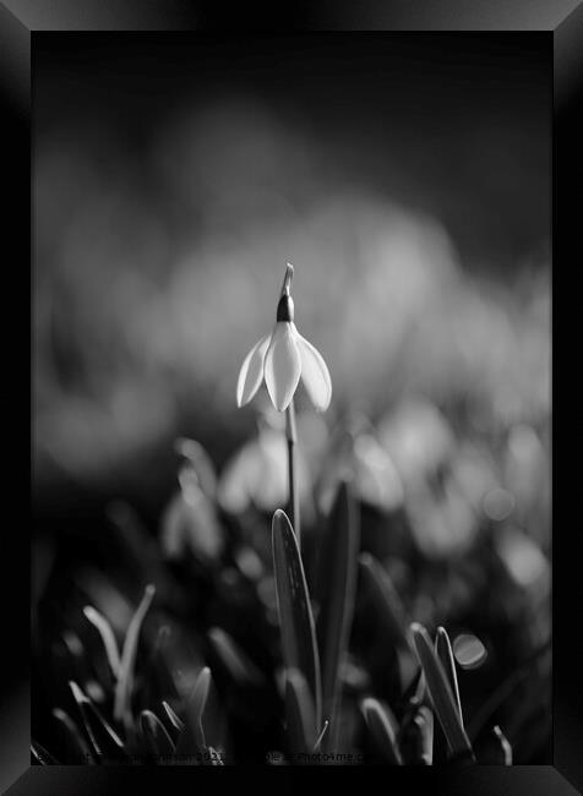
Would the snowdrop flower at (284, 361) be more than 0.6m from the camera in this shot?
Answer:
No.
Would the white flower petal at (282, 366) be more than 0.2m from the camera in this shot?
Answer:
Yes.
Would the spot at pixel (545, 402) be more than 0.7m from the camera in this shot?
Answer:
No.
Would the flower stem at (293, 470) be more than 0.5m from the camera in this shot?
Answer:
No.
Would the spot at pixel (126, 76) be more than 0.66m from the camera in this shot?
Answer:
No.
